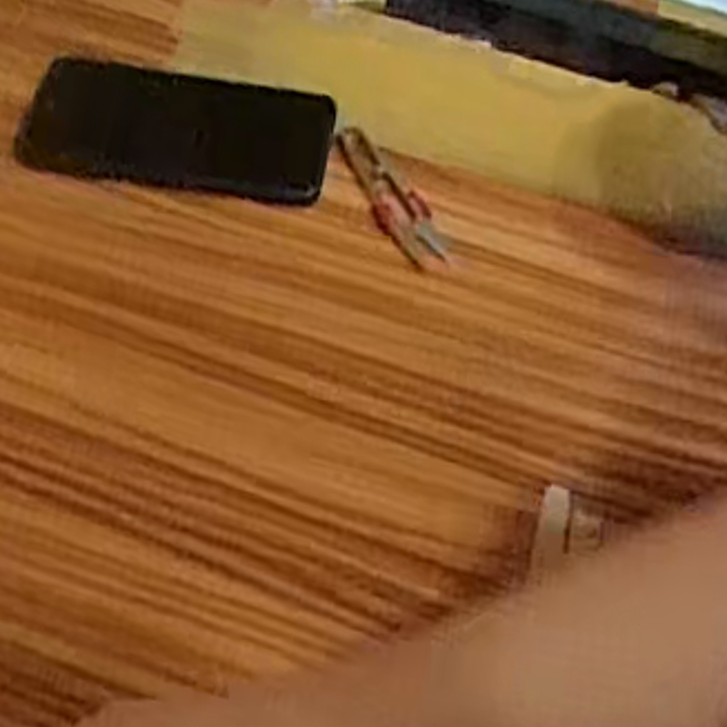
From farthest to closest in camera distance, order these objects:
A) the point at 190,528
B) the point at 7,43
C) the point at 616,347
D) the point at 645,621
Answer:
the point at 7,43 > the point at 616,347 > the point at 190,528 > the point at 645,621

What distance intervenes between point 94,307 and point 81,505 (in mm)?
104

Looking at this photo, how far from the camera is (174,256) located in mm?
664

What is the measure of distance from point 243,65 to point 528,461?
28.9 cm

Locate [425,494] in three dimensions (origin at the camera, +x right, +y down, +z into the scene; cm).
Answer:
(2.9, 5.9, 60.3)

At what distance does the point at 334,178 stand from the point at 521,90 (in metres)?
0.13

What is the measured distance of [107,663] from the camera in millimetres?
553

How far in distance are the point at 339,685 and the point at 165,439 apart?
9.83 inches

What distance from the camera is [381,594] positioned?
577 millimetres

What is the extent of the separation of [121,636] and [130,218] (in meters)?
0.22

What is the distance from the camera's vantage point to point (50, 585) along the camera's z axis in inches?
22.48

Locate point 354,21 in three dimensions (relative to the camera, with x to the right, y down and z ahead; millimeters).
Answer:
(-5, -207, 764)

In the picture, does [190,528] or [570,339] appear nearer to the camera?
[190,528]

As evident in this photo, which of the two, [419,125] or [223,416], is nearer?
[223,416]

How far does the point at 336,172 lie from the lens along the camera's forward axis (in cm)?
69.8

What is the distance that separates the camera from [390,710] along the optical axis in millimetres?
384

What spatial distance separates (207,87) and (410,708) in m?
0.43

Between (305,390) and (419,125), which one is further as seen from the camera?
(419,125)

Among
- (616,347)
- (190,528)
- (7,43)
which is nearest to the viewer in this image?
(190,528)

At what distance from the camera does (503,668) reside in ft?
1.26

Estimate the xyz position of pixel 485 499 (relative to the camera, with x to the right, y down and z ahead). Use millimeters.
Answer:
(56, 61, 602)

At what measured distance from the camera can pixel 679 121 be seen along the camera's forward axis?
729 mm

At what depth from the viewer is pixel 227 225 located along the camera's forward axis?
67.5 cm
